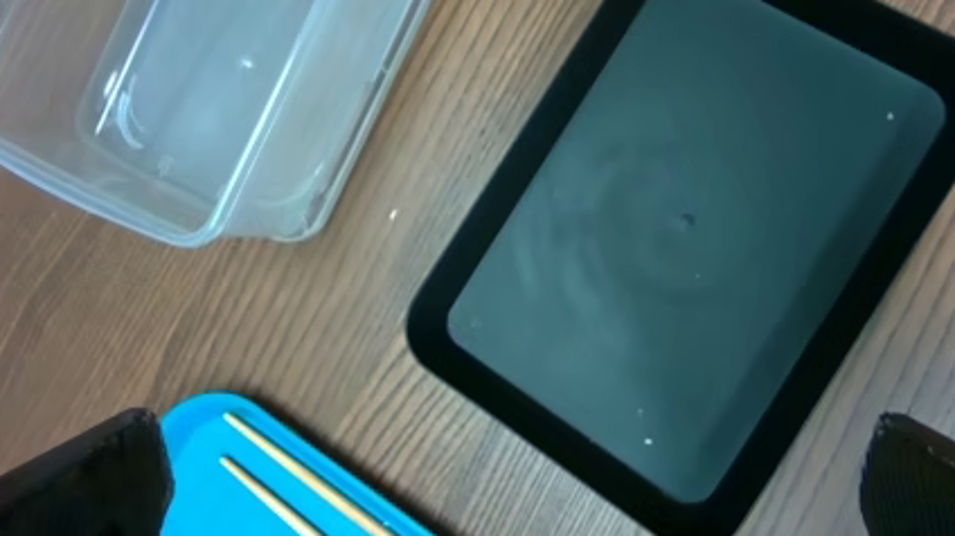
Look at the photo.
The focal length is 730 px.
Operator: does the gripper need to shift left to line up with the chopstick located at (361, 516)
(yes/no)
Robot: yes
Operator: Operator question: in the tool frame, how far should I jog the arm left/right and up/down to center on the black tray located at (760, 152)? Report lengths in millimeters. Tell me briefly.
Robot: The gripper should go 129 millimeters right and 73 millimeters down.
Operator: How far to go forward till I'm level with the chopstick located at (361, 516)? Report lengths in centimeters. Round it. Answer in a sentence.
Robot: Only counting the approach direction, the chopstick located at (361, 516) is forward of the fingertip plane by 21 centimeters.
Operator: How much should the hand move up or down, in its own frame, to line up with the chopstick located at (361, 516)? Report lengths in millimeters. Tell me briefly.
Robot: The gripper should go 256 millimeters down.
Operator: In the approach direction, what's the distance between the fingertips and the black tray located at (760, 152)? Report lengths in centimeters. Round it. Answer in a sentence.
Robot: In the pointing direction, the distance still to close between the jaws and the black tray located at (760, 152) is 29 centimeters.
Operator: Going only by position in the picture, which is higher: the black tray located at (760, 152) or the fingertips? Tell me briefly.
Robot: The black tray located at (760, 152) is higher in the picture.
